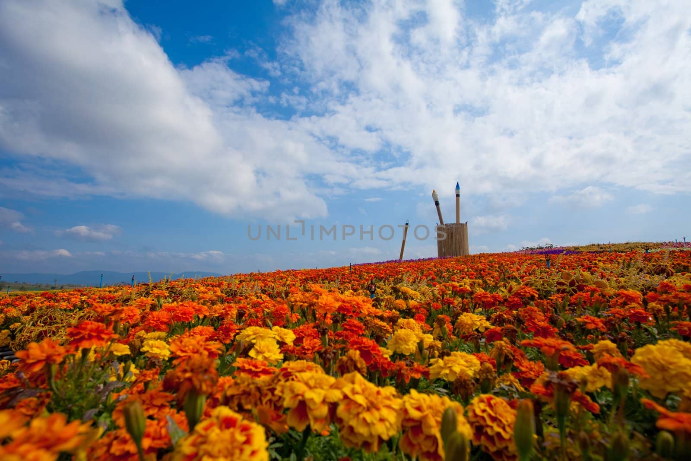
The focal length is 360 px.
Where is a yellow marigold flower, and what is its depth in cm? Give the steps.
Location: (367, 412)
Endpoints: (352, 373), (378, 449)
Span in the image = sqrt((378 - 352)**2 + (449 - 373)**2) = 80 px
Actual span ~ 6.0 cm
Distance from the camera = focal length * actual span / span in the image = 360 * 6.0 / 80 = 27.0 cm
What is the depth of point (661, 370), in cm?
31.4
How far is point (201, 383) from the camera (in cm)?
25.3
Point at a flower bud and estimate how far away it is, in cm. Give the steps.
Location: (134, 421)
Endpoints: (132, 401), (139, 446)
Span in the image = sqrt((139 - 132)**2 + (446 - 401)**2) = 46 px
Actual span ~ 2.9 cm
Distance from the camera = focal length * actual span / span in the image = 360 * 2.9 / 46 = 22.7 cm
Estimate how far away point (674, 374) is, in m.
0.307
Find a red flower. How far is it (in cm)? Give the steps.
Location: (90, 335)
Endpoints: (67, 336), (116, 335)
Span in the image = sqrt((116 - 67)**2 + (336 - 335)**2) = 49 px
Actual span ~ 4.8 cm
Distance from the camera = focal length * actual span / span in the image = 360 * 4.8 / 49 = 35.3 cm
